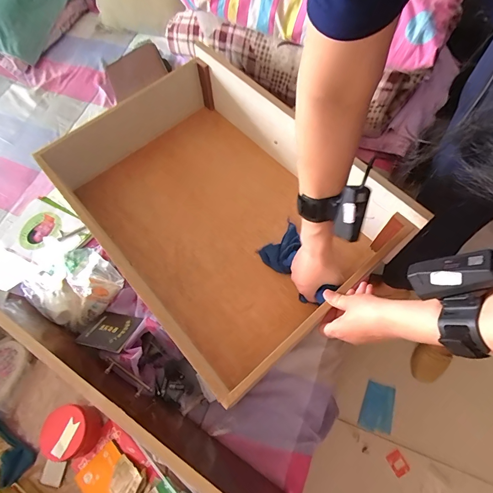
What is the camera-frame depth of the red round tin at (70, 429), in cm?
50.4
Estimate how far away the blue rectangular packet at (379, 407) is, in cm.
94.6
